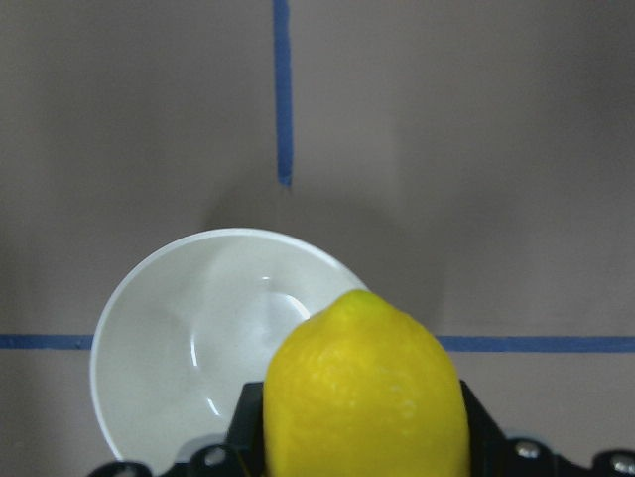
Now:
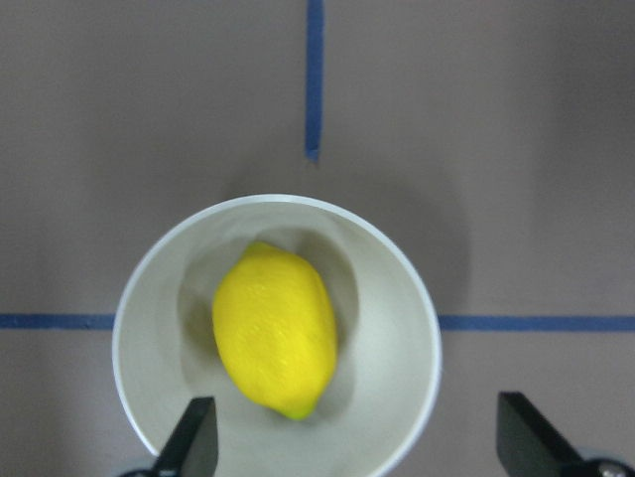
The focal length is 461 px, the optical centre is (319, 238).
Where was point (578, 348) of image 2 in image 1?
[557, 368]
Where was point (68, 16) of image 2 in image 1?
[50, 53]
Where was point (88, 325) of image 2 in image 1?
[75, 348]
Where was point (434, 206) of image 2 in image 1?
[406, 228]
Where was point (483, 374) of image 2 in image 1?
hidden
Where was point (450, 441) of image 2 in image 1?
hidden
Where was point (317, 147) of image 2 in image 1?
[289, 173]
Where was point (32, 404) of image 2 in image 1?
[24, 425]
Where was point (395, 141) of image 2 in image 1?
[366, 165]
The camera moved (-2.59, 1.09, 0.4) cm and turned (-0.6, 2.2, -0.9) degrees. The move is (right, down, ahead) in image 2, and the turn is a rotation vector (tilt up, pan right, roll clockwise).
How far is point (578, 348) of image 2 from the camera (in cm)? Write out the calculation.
In image 1: (557, 368)
Lens distortion: small
With the camera's turn undone = (557, 368) rotated by (0.6, -2.2, 0.9) degrees = (532, 364)
Shift in x = 532 - 578 = -46 px
Pixels from centre = 532 - 319 = 213 px
Depth = (focal length * move right - pixels from centre * move ahead) / shift = (461 * (-2.59) - 213 * 0.4) / (-46) = (-1193.99 - 85.2) / (-46) = -1279.19 / (-46) = 27.8 cm
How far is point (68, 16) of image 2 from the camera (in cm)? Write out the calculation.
In image 1: (50, 53)
Lens distortion: small
With the camera's turn undone = (50, 53) rotated by (0.6, -2.2, 0.9) degrees = (28, 38)
Shift in x = 28 - 68 = -40 px
Pixels from centre = 28 - 319 = -291 px
Depth = (focal length * move right - pixels from centre * move ahead) / shift = (461 * (-2.59) - (-291) * 0.4) / (-40) = (-1193.99 - (-116.4)) / (-40) = -1077.59 / (-40) = 26.9 cm
